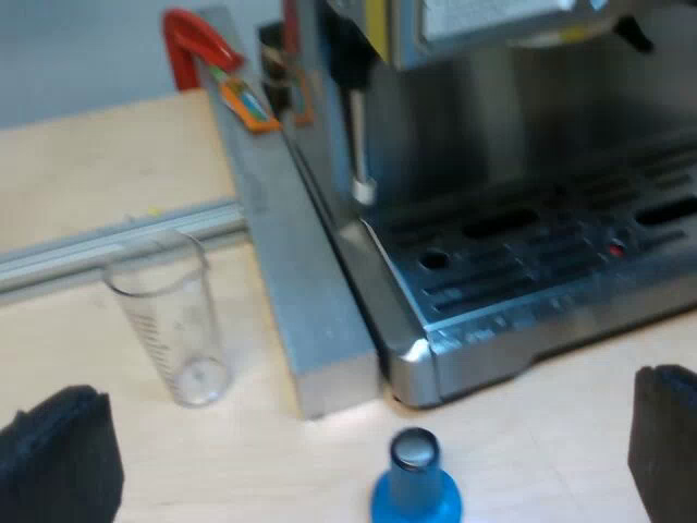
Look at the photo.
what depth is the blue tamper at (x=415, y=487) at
roughly 13 in
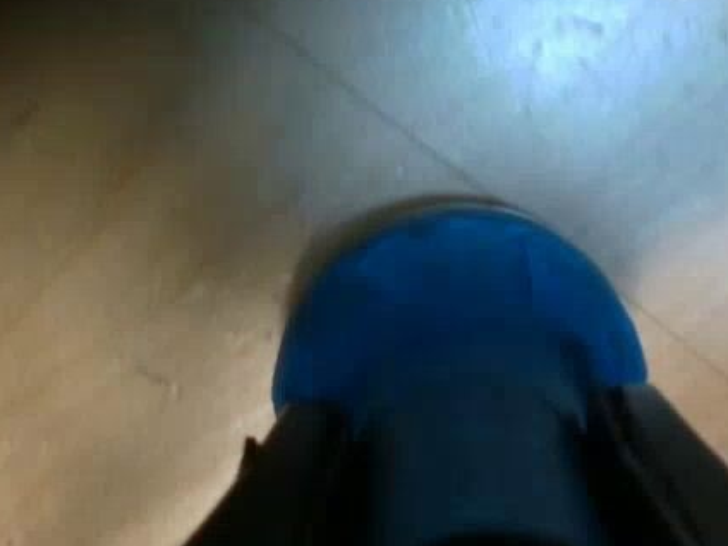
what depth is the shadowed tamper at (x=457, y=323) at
roughly 5 in
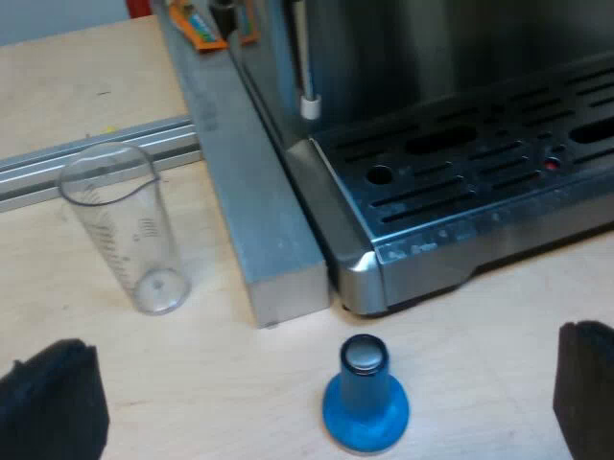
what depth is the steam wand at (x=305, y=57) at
roughly 15 in
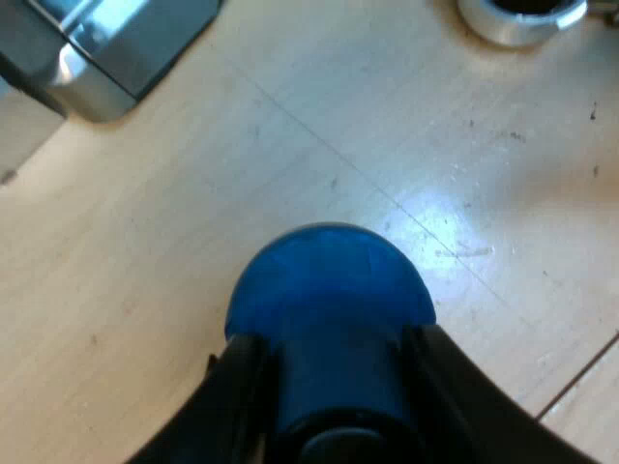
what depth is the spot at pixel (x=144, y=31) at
roughly 10 in
